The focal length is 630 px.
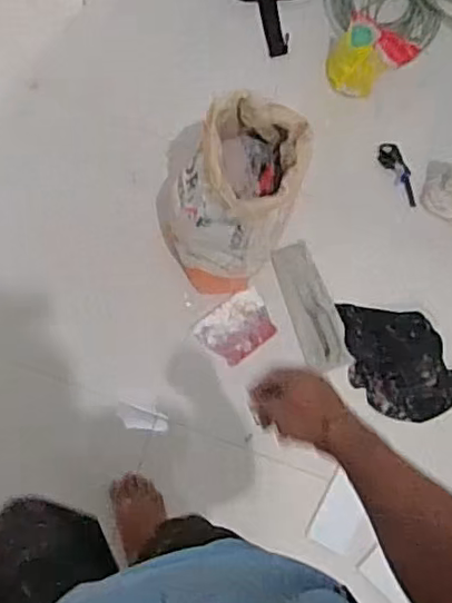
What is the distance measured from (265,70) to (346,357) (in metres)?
0.716

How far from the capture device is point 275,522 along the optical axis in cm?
136.9

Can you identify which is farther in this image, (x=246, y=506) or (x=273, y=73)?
(x=273, y=73)

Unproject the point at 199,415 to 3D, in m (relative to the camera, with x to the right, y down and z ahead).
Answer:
(-0.066, 0.264, 1.423)

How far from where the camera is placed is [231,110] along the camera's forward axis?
1.164 meters

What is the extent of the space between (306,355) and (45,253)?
638 mm

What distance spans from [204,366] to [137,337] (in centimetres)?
16.8

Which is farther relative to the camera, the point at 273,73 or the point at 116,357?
the point at 273,73

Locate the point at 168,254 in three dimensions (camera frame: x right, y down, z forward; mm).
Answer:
(-137, -100, 1429)

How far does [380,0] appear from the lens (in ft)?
5.163

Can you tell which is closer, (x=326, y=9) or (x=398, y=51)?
(x=398, y=51)

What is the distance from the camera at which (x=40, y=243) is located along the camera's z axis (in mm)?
1422

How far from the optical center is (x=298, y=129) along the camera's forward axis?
117.6cm

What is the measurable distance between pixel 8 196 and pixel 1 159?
0.081 metres

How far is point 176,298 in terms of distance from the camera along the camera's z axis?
1427 mm

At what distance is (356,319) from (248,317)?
9.58 inches

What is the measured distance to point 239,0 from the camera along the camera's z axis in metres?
1.556

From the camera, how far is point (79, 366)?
144.0 centimetres

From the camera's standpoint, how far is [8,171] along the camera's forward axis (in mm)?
1400

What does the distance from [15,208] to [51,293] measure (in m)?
0.207

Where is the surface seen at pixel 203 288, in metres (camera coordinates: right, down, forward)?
(-0.059, -0.023, 1.425)
